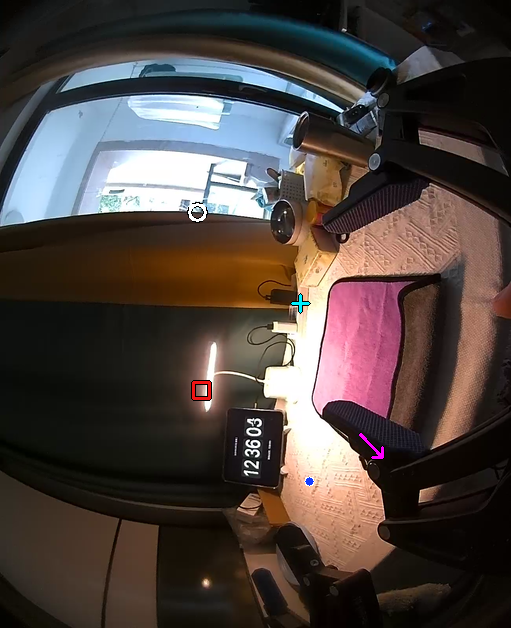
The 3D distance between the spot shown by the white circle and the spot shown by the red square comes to 0.512 metres.
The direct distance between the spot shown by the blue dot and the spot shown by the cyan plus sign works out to 0.465 metres.
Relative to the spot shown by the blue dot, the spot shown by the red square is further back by 0.209 metres.
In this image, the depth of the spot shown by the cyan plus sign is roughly 0.650 metres.
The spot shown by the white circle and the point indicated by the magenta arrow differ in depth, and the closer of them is the point indicated by the magenta arrow.
